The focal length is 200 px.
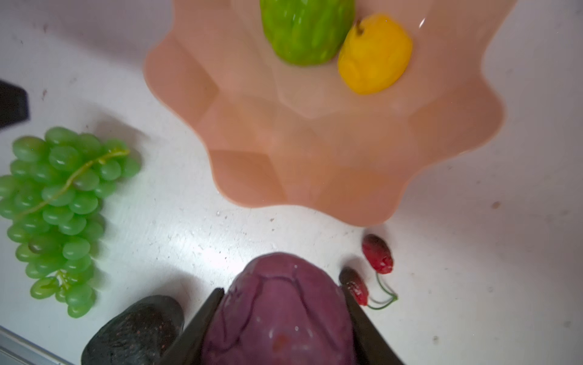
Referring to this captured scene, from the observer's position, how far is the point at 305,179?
0.548 ft

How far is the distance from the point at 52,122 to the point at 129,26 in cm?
12.5

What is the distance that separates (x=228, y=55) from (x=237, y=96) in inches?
1.34

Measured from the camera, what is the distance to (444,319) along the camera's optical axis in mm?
200

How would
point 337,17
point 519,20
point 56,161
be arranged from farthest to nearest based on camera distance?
point 519,20 > point 56,161 > point 337,17

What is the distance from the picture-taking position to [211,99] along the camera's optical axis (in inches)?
6.66

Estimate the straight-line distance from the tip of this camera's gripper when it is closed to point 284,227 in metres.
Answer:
0.111

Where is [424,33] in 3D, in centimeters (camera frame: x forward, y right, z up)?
(17.0, 12.0, 11.6)

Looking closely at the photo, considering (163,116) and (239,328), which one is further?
(163,116)

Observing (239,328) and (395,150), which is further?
(395,150)

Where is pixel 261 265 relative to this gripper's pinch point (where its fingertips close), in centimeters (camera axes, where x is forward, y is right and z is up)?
(-2.1, -0.6, 2.2)

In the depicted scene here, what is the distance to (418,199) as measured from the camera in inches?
7.85

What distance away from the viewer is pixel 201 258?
8.24 inches

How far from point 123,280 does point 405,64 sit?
32.1 centimetres

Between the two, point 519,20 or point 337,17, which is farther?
point 519,20

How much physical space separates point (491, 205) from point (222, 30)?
0.292 m

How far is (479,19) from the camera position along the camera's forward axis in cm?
14.4

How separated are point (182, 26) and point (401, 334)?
1.061 feet

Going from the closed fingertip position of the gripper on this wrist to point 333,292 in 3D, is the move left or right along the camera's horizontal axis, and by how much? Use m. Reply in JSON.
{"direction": "right", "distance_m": 0.019}

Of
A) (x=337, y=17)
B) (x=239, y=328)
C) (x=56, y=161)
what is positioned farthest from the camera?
(x=56, y=161)

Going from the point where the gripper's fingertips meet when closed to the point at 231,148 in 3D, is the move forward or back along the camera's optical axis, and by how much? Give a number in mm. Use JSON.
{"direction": "forward", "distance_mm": 70}

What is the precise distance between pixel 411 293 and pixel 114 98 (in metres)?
0.353

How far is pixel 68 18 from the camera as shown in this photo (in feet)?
0.692

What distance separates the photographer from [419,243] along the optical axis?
20.0 centimetres

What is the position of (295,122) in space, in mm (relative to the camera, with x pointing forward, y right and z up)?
(196, 14, 53)

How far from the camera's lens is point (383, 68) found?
14.9 centimetres

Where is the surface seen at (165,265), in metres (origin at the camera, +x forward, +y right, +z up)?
(0.211, -0.119, -0.081)
